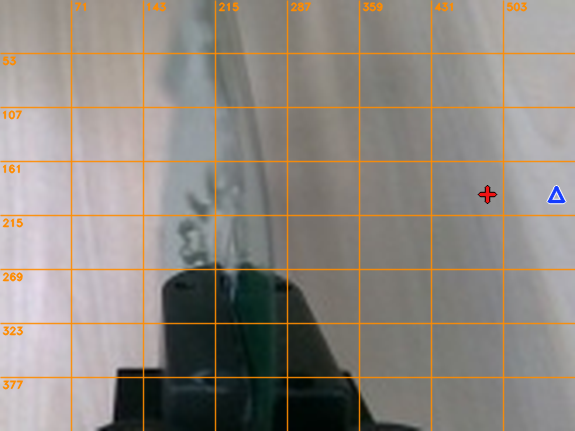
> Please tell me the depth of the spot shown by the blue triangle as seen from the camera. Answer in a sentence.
Its depth is about 24.9 cm.
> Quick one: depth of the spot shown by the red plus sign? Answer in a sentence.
The camera is 25.0 cm from the spot shown by the red plus sign.
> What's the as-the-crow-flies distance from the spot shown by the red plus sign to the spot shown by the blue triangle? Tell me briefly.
Roughly 2.0 cm in a straight line.
